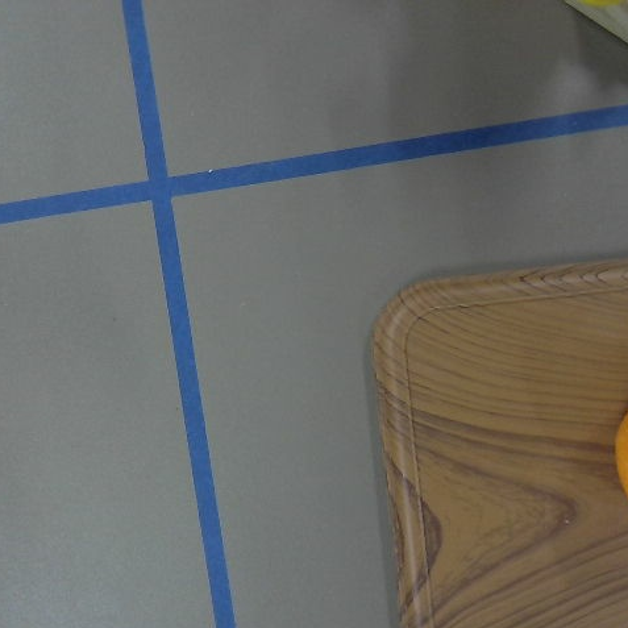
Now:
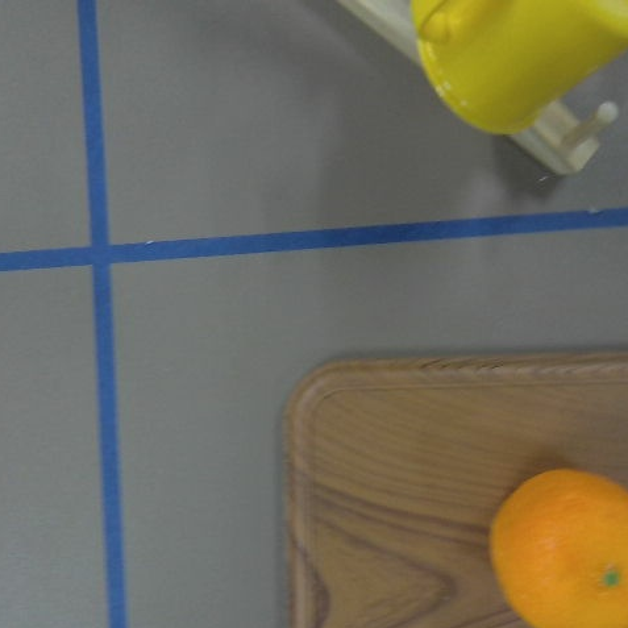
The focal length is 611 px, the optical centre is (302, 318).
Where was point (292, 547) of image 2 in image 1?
[395, 482]
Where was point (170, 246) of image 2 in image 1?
[234, 173]
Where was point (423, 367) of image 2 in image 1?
[522, 279]
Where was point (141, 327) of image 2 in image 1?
[211, 262]
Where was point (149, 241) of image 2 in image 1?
[211, 170]
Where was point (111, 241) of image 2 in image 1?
[169, 173]
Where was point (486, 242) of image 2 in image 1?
[578, 139]
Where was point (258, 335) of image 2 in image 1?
[337, 260]
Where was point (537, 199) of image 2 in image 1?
out of view
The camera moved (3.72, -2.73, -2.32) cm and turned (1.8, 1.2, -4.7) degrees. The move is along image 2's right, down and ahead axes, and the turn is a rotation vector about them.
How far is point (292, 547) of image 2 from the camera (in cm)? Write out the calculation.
Same point in image 1: (395, 482)
Lens distortion: small
Corrected for the turn = (395, 482) rotated by (-1.8, -1.2, 4.7) degrees = (368, 509)
Parallax in x = 368 − 292 = 76 px
Pixels from centre = 368 − 302 = 66 px
Depth = (focal length × move right − pixels from centre × move ahead) ÷ parallax = (611 × 3.72 − 66 × (-2.32)) ÷ 76 = (2272.92 − (-153.12)) ÷ 76 = 2426.04 ÷ 76 = 31.9 cm
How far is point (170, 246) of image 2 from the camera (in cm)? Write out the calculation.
Same point in image 1: (234, 173)
Lens distortion: small
Corrected for the turn = (234, 173) rotated by (-1.8, -1.2, 4.7) degrees = (233, 187)
Parallax in x = 233 − 170 = 63 px
Pixels from centre = 233 − 302 = -69 px
Depth = (focal length × move right − pixels from centre × move ahead) ÷ parallax = (611 × 3.72 − (-69) × (-2.32)) ÷ 63 = (2272.92 − 160.08) ÷ 63 = 2112.84 ÷ 63 = 33.5 cm
